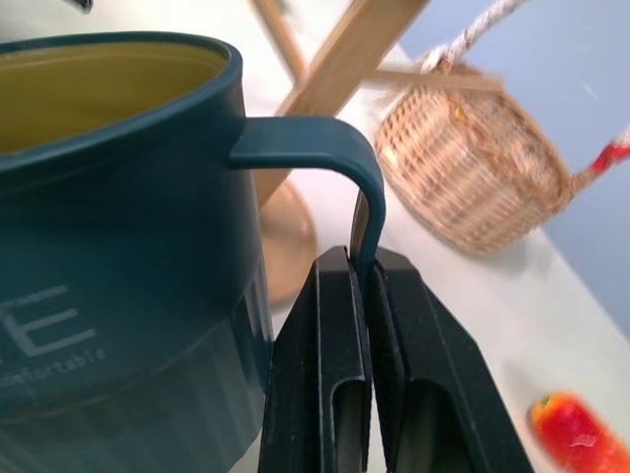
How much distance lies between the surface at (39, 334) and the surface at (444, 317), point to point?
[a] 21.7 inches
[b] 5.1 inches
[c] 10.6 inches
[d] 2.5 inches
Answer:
d
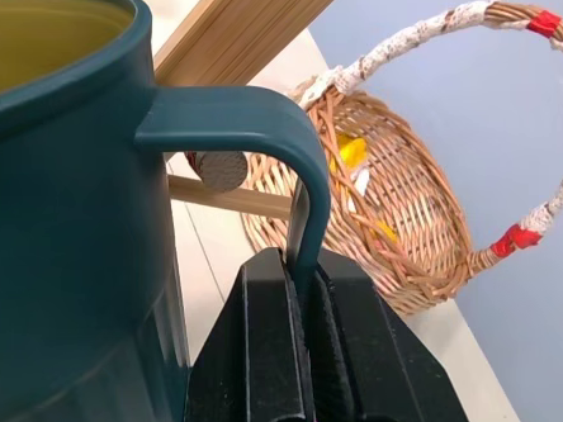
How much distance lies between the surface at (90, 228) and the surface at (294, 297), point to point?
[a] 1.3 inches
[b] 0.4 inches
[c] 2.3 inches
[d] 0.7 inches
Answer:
a
